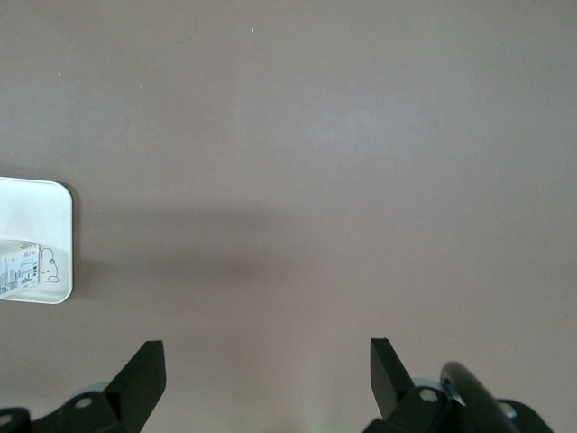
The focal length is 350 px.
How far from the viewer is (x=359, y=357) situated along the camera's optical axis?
63.8 centimetres

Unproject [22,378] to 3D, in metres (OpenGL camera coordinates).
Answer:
(-0.506, -0.302, -0.652)

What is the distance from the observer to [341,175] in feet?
1.924

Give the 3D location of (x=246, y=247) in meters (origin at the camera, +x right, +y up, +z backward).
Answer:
(-0.077, -0.052, -0.608)

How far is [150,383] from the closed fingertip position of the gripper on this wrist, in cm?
5.3

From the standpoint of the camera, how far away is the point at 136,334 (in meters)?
0.635

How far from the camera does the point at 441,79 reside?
0.560 m

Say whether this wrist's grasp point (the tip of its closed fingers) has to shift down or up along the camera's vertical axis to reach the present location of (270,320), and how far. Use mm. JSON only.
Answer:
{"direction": "down", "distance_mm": 125}

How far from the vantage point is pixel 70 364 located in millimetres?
647

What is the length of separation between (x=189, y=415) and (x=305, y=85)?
0.638 m

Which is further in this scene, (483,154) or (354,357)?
(354,357)

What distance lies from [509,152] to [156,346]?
2.048 feet

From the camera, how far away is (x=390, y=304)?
62.1 cm

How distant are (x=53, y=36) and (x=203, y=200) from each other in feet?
1.160

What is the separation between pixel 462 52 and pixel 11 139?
75.9 centimetres

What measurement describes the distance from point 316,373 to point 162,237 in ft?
1.222

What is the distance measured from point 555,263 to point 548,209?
0.323 ft

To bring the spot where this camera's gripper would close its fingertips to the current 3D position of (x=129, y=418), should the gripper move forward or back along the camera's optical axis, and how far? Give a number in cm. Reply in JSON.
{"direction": "back", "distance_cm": 4.8}

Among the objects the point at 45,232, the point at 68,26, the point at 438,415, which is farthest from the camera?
the point at 45,232

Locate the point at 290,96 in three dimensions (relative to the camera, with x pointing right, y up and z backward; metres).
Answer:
(0.000, 0.198, -0.567)

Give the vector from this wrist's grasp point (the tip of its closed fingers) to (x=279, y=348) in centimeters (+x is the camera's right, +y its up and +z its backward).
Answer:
(-0.9, -17.9, -47.3)

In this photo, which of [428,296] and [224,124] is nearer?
[224,124]

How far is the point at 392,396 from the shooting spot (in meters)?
0.117

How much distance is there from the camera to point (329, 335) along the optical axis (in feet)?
2.071

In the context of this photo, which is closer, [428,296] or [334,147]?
[334,147]

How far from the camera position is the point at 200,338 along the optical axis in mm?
635

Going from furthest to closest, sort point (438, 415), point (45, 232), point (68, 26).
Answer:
point (45, 232) → point (68, 26) → point (438, 415)
